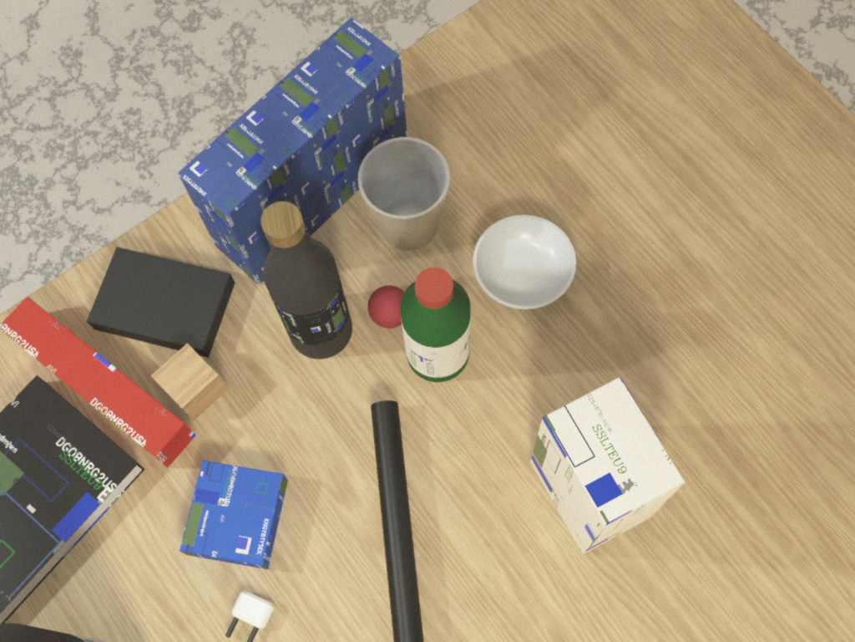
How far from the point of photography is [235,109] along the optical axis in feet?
5.82

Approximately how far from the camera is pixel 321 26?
72.03 inches

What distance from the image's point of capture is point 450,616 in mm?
884

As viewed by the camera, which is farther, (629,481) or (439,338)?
(439,338)

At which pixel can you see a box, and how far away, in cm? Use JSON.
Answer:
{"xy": [161, 301], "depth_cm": 96.8}

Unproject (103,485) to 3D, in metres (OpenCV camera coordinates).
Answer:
(-0.283, 0.143, 0.909)

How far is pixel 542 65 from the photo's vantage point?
1074mm

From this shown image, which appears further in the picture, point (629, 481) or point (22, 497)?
point (22, 497)

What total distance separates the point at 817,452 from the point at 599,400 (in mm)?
259

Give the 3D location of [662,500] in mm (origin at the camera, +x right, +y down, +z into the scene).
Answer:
(183, 139, 810)

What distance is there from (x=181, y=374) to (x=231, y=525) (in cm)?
14.1

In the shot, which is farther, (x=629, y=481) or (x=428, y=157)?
(x=428, y=157)

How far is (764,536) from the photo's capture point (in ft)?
2.95

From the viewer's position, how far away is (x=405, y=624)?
0.86 m

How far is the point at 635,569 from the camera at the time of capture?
2.930ft

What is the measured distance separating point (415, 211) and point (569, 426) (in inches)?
12.56

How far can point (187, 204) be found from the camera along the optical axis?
1.03 m

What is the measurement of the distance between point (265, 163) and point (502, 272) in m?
0.25
